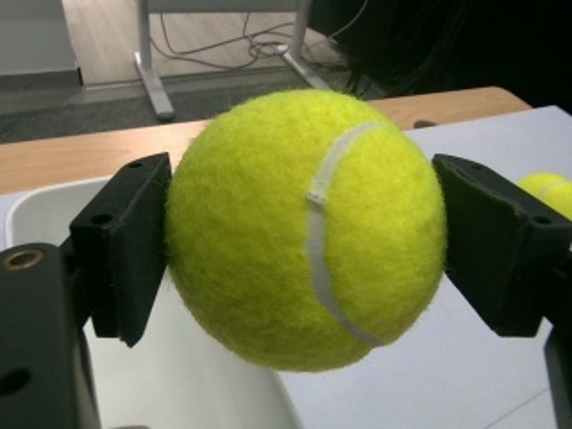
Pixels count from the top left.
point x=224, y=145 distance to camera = 8 cm
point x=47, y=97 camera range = 156 cm
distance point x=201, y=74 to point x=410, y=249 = 203 cm
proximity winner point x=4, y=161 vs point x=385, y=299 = point x=385, y=299
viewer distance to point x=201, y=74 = 193 cm
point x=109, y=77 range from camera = 174 cm
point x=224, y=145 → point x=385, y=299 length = 5 cm
